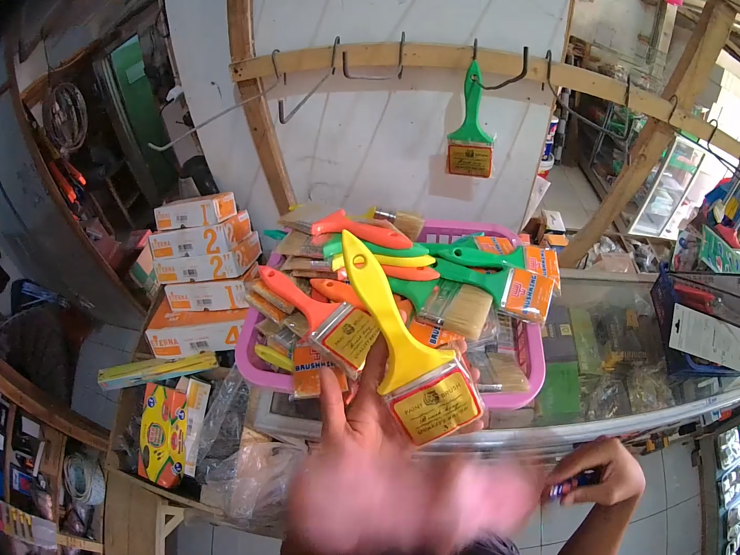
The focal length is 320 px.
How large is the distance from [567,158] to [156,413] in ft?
12.069

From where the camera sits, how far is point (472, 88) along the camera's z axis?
1.228 ft

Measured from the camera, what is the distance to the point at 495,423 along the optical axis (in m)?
0.604

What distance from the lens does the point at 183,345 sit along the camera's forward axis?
57.3cm

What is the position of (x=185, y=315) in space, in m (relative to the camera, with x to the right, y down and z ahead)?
(-0.412, 0.077, 0.616)

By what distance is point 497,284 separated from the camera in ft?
1.300

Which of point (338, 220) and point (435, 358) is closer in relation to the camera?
point (435, 358)

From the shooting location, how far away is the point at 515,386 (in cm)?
32.8

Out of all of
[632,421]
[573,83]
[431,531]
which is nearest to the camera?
[431,531]

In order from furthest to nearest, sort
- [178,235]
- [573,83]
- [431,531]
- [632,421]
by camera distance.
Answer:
1. [178,235]
2. [632,421]
3. [573,83]
4. [431,531]

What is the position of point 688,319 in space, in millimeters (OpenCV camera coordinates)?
(587, 74, 366)

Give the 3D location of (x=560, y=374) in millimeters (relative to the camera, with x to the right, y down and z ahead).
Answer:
(421, 220, 597)

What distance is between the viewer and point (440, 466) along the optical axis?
22.3cm

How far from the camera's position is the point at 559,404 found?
1.862ft

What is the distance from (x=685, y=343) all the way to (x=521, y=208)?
43.5 cm

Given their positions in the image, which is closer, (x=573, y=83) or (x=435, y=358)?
(x=435, y=358)

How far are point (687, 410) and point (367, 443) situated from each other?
2.097ft

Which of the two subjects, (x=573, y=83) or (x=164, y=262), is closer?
(x=573, y=83)

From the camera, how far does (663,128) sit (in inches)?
12.81

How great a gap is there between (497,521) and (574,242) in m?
0.663

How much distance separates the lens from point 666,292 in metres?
0.449

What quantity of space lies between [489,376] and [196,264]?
0.595m

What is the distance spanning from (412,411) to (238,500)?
415mm
